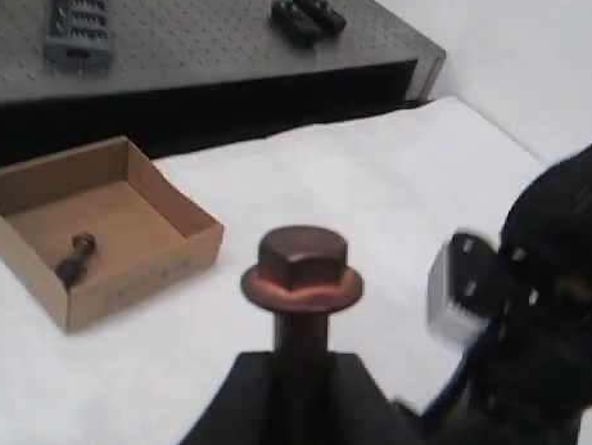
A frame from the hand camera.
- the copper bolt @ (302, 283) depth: 3.8 inches
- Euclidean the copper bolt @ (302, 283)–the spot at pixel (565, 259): 7.5 inches
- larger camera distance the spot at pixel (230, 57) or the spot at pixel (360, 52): the spot at pixel (360, 52)
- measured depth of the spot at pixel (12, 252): 18.6 inches
